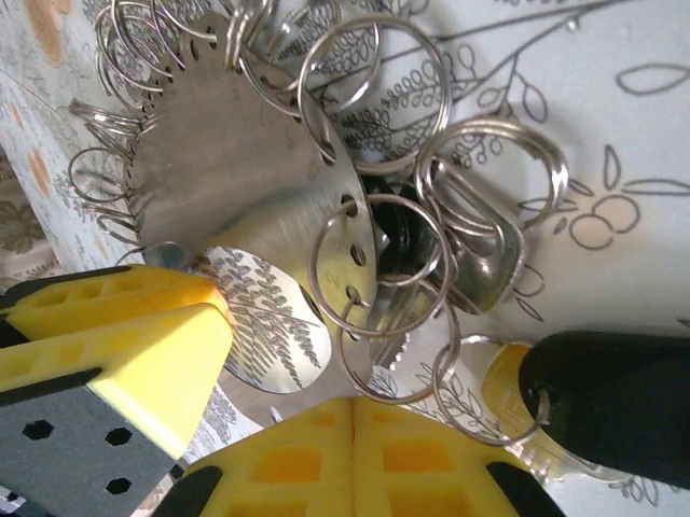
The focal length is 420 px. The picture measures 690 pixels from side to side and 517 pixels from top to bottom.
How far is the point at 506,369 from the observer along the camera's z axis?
0.073 metres

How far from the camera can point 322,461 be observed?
0.067 metres

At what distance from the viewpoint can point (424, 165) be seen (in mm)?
69

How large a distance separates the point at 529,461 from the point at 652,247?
0.048 m

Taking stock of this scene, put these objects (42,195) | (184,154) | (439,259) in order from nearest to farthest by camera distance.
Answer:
(439,259), (184,154), (42,195)

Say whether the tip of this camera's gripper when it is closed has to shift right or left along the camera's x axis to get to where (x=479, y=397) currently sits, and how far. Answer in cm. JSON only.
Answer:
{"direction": "right", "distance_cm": 2.4}

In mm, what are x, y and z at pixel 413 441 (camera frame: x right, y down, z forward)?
(11, 31, 71)

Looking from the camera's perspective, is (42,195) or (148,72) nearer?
(148,72)

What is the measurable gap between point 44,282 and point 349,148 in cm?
13.2

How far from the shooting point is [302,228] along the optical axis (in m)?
0.098

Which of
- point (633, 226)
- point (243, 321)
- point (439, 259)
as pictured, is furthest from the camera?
point (243, 321)

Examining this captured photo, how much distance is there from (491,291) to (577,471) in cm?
3.5

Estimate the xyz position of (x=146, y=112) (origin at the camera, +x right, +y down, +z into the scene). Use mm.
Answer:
(-67, -48, 139)

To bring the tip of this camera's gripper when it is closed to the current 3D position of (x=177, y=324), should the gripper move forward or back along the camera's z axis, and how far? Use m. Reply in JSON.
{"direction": "forward", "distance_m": 0.024}

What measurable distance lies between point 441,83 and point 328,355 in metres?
0.079

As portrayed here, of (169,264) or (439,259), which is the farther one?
(169,264)

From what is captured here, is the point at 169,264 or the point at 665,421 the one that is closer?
the point at 665,421

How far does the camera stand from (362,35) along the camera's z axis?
0.068 metres

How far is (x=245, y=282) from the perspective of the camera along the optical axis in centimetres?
13.7

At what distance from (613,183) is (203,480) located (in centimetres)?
6.8

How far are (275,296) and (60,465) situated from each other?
0.223 feet

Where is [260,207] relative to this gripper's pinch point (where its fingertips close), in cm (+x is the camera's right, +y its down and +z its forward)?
(-2.3, -4.9, 1.4)

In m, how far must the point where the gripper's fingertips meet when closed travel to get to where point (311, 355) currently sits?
0.034

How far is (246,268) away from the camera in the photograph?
132mm

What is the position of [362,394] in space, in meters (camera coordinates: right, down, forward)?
(0.004, 0.036, 0.110)

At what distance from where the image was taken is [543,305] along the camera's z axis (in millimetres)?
64

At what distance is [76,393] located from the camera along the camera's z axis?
9.8cm
